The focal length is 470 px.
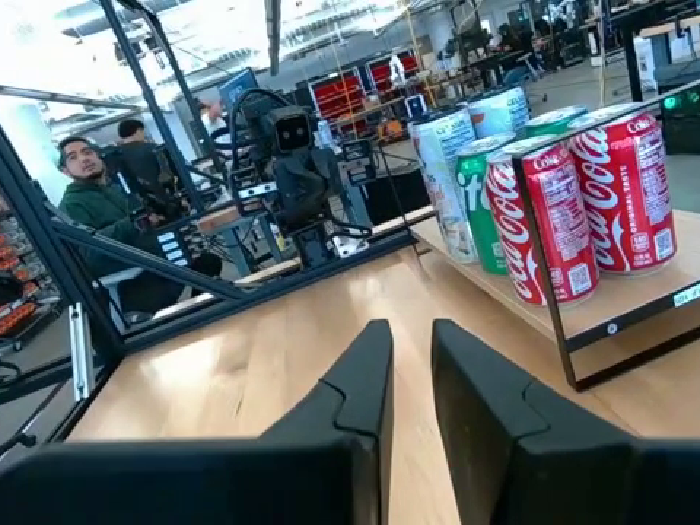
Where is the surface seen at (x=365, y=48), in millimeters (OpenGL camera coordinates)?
(137, 1858, -4101)

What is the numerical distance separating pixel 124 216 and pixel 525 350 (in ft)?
5.951

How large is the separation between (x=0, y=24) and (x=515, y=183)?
4262 mm

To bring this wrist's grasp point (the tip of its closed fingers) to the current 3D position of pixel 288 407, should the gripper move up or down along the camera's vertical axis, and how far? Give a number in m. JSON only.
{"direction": "down", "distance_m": 0.120}

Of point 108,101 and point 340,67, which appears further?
point 340,67

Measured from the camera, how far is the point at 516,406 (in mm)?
66

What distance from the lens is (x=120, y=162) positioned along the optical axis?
1940 mm

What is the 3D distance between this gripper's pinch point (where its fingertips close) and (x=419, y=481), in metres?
0.242

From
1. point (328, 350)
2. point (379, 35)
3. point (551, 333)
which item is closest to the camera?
point (551, 333)

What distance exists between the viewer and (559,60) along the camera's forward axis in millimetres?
4302

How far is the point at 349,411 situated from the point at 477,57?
187.59 inches

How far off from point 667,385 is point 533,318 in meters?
0.099

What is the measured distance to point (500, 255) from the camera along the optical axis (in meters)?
0.428

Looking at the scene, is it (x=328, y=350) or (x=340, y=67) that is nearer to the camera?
(x=328, y=350)

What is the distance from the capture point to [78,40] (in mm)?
3551

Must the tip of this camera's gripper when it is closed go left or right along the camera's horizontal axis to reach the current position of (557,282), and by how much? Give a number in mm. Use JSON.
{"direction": "right", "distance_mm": 142}

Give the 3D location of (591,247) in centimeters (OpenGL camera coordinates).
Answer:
(18.4, 1.2, -35.3)

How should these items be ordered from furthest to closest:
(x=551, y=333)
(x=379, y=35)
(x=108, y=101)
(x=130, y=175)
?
(x=379, y=35) > (x=108, y=101) > (x=130, y=175) > (x=551, y=333)

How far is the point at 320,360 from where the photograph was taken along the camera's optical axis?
1.679 ft

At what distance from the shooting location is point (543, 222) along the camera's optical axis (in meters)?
0.332

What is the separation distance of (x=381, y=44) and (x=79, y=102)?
96.85 inches

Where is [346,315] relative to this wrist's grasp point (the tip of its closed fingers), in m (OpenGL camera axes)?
(-0.018, -0.048, -0.489)

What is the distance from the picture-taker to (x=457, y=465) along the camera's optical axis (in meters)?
0.087

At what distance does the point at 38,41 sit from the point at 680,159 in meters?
4.586

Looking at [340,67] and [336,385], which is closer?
[336,385]

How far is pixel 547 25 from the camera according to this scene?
420.7 cm

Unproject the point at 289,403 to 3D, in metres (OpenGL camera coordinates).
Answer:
(-0.058, -0.136, -0.457)
